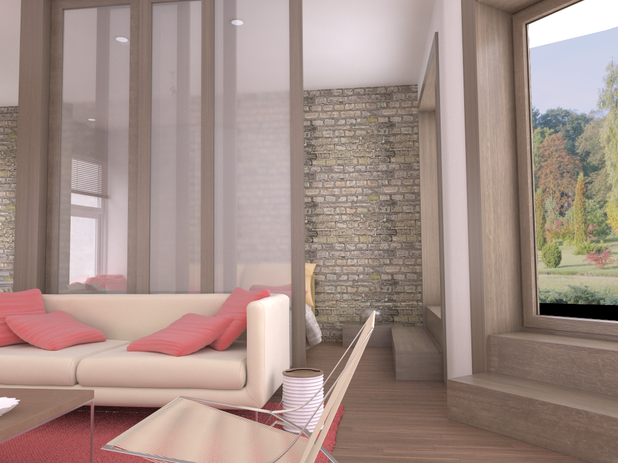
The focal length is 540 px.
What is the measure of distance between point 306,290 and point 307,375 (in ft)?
11.6

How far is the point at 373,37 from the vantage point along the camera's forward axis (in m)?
5.38

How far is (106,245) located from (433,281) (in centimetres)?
362

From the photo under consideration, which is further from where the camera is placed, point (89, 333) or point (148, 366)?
point (89, 333)

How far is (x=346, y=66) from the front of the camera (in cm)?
616

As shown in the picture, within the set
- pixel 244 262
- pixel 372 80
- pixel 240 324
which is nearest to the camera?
pixel 240 324

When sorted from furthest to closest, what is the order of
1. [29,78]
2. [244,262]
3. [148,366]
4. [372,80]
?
[372,80]
[29,78]
[244,262]
[148,366]

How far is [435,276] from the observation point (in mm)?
6187

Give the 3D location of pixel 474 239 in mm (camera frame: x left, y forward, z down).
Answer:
(-1120, 3630, 51)

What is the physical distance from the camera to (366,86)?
6.86 m

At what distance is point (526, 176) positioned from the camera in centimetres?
373

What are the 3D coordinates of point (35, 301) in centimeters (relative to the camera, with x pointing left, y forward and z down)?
(196, 385, 51)

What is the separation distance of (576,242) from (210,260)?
2545 mm

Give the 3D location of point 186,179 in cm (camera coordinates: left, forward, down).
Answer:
(96, 420, -41)

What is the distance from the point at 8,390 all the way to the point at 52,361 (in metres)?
0.63

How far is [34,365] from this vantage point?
3.08 metres

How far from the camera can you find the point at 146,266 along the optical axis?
419cm

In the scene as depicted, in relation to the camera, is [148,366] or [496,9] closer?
[148,366]

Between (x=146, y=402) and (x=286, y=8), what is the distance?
3.00m

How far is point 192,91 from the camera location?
4.24 metres

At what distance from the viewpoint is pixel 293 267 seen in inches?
157

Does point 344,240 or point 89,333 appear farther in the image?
point 344,240

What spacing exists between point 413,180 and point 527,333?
339 cm
